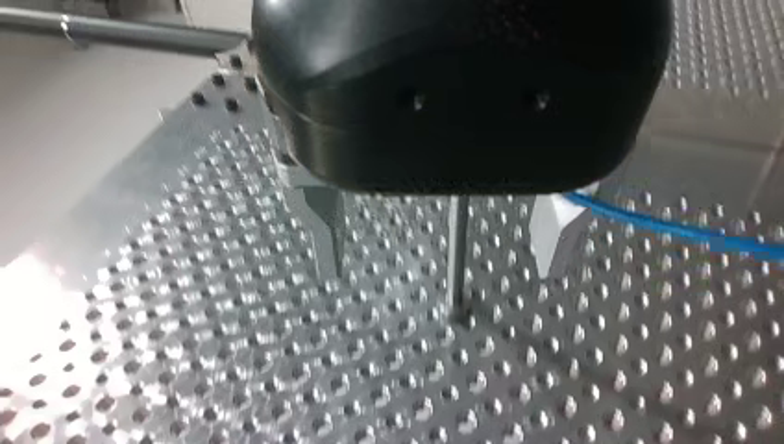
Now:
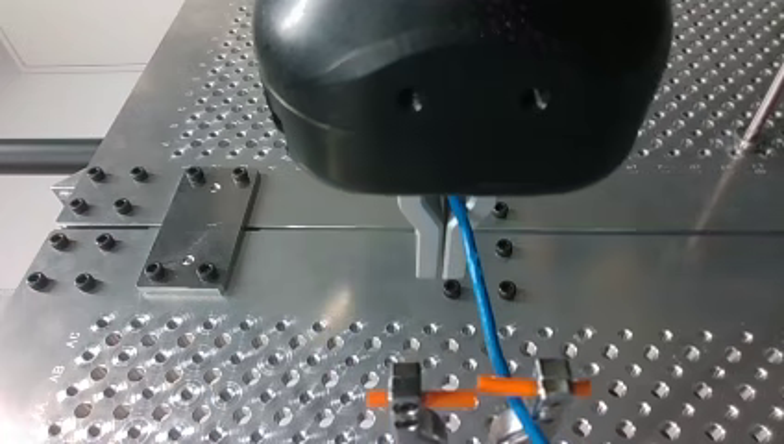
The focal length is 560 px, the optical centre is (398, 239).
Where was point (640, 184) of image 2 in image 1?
[695, 110]
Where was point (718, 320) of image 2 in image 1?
[733, 204]
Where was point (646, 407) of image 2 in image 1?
[646, 244]
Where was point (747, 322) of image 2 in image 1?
[760, 210]
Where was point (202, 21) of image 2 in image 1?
out of view
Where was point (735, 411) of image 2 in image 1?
[725, 260]
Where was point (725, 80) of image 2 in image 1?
out of view
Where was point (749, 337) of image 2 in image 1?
[758, 219]
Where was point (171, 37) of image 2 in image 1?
out of view
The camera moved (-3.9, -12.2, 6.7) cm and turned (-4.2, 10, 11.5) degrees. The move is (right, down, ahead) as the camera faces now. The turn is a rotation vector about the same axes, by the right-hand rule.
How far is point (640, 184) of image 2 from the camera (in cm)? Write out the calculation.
Same point in image 1: (695, 110)
Lens distortion: small
Without the rotation = (695, 110) rotated by (4.2, -10, -11.5) degrees = (552, 32)
Disparity in y = 32 - 184 = -152 px
Pixels from centre = 32 - 239 = -207 px
Depth = (focal length * move down - pixels from centre * move ahead) / disparity = (560 * (-12.2) - (-207) * 6.7) / (-152) = (-6832 - (-1386.9)) / (-152) = -5445.1 / (-152) = 35.8 cm
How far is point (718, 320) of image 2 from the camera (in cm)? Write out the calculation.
Same point in image 1: (733, 204)
Lens distortion: small
Without the rotation = (733, 204) rotated by (4.2, -10, -11.5) degrees = (599, 115)
Disparity in y = 115 - 320 = -205 px
Pixels from centre = 115 - 239 = -124 px
Depth = (focal length * move down - pixels from centre * move ahead) / disparity = (560 * (-12.2) - (-124) * 6.7) / (-205) = (-6832 - (-830.8)) / (-205) = -6001.2 / (-205) = 29.3 cm
